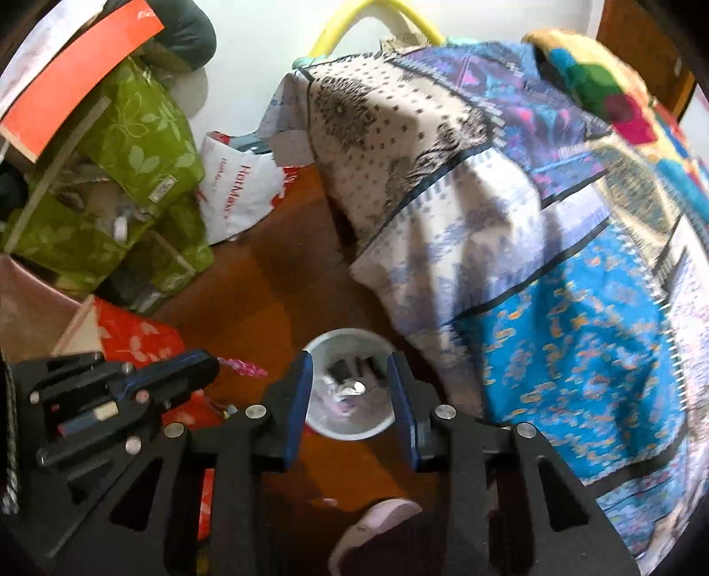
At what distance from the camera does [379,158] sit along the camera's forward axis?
0.239m

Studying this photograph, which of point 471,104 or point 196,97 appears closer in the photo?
point 471,104

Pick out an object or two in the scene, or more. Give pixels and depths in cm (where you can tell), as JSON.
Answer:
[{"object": "pink wrapper", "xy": [244, 367]}, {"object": "bin", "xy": [350, 390], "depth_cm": 56.3}]

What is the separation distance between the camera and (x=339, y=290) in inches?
26.71

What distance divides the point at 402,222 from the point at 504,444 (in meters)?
0.189

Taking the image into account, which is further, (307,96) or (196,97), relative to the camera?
(196,97)

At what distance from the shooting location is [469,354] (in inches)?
9.43

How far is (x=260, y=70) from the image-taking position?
63.3 centimetres

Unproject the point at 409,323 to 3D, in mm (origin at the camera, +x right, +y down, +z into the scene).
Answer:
(67, 31, 282)

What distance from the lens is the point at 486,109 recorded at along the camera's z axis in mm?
170

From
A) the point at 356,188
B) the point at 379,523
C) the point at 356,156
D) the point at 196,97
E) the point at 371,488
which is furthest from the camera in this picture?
the point at 196,97

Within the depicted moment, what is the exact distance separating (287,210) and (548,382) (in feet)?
2.528

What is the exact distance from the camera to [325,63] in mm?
267

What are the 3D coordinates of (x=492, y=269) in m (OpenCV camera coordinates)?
(0.114, -0.019, 0.190)

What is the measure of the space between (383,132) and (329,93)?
88 mm

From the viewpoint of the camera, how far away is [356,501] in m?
0.500

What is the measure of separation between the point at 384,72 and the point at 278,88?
15.6 cm

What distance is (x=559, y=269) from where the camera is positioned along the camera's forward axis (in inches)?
6.54
